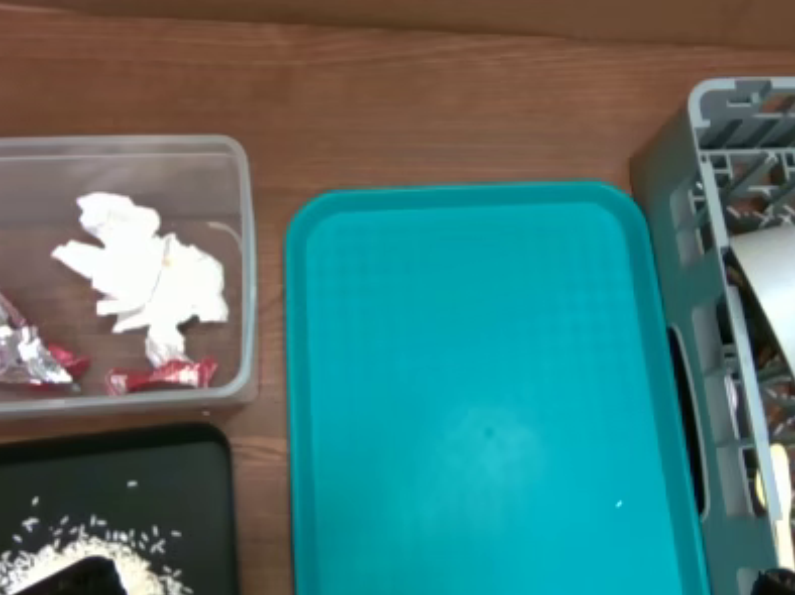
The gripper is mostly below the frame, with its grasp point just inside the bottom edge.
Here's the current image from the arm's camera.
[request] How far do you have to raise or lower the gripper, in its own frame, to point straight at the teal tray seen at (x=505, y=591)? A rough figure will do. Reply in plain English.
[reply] For the arm to point straight at the teal tray seen at (x=505, y=591), its up/down shift in the gripper frame is 0.30 m down.
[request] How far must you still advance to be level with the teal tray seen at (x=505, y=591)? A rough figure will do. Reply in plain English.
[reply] Projected onto the approach axis, the distance from the fingertips to the teal tray seen at (x=505, y=591) comes to 0.29 m.
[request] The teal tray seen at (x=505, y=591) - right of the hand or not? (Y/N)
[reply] Y.
